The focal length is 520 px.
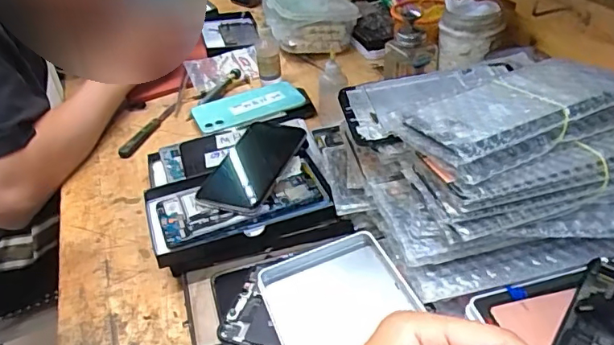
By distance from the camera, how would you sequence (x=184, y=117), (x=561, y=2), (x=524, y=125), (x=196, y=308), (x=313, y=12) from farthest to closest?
(x=313, y=12)
(x=184, y=117)
(x=561, y=2)
(x=196, y=308)
(x=524, y=125)

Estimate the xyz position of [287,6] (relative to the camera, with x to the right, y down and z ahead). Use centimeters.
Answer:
(-3.0, -25.4, 78.9)

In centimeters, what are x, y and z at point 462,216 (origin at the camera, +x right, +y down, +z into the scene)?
(10.2, 2.9, 34.8)

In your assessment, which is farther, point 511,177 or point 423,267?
point 423,267

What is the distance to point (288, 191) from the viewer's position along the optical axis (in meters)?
0.51

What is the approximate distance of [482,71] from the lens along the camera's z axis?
0.46 metres

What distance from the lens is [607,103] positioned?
36.3cm

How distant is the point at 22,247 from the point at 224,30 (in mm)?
477

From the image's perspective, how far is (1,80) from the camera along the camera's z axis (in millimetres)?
551

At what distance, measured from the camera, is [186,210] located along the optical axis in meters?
0.49

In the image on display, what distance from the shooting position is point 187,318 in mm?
444

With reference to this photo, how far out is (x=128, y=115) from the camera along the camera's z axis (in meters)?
0.70

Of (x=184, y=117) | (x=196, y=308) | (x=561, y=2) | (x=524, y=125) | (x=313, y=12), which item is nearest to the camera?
(x=524, y=125)

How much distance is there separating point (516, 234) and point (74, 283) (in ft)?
1.26

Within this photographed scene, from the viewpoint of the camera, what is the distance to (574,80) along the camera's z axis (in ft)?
1.28

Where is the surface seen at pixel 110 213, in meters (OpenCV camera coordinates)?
(-0.213, 0.044, 0.551)

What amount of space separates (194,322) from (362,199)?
0.18 metres

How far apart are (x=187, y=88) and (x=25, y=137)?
25.4 centimetres

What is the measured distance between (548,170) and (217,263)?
0.952 ft

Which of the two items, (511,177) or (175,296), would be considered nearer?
(511,177)

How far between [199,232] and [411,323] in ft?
0.89

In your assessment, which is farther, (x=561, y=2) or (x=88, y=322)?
(x=561, y=2)

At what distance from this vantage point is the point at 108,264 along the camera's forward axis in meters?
0.49
